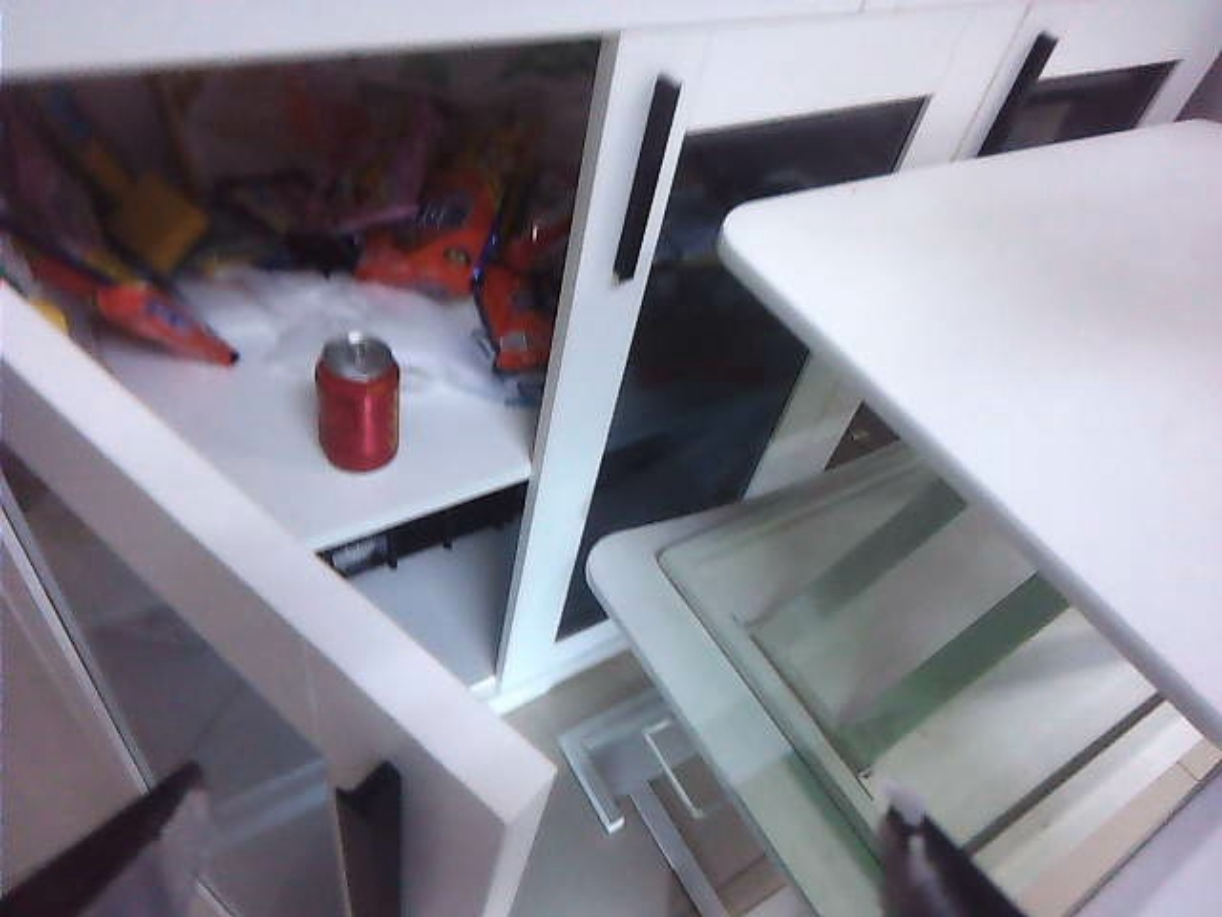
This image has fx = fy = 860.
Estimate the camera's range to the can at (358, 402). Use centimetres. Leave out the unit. 68.7
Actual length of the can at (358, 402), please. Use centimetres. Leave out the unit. 12.0
